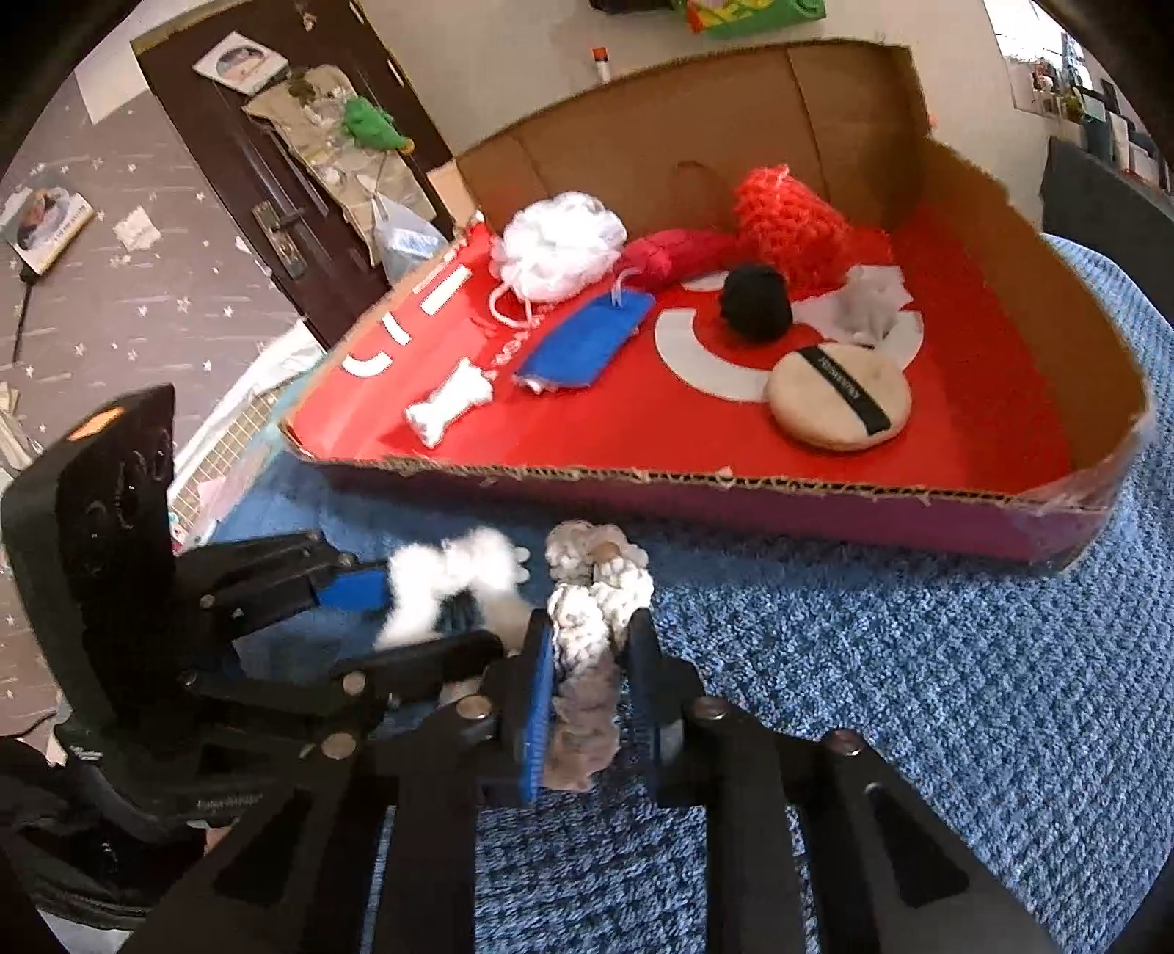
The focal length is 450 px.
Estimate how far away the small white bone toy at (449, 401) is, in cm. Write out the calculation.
True size ≈ 4.8 cm
Edges: (414, 431), (484, 373)
Apparent size = √((484 − 414)² + (431 − 373)²) = 91 px
Distance = focal length × true size / apparent size = 450 × 4.8 / 91 = 23.7 cm
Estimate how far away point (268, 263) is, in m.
0.826
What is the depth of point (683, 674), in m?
0.089
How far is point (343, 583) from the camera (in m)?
0.144
